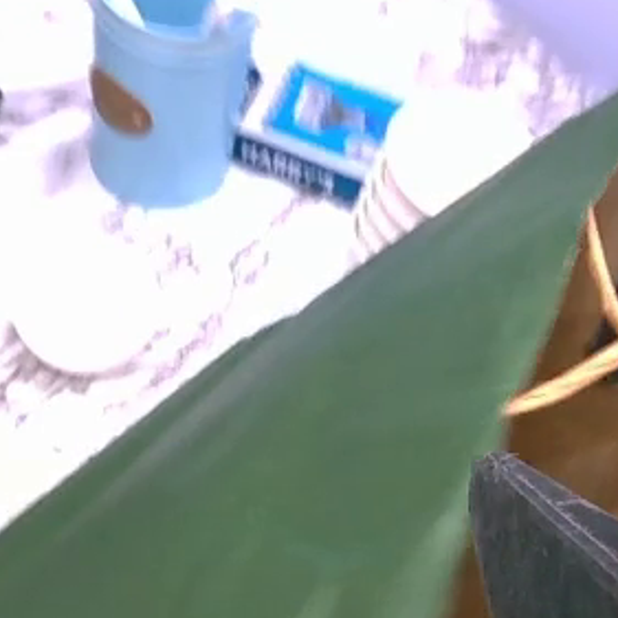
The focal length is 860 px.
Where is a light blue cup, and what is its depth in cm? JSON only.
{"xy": [163, 157], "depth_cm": 58.5}
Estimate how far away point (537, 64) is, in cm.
79.4
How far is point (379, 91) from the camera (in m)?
0.691
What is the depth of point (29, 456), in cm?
51.7
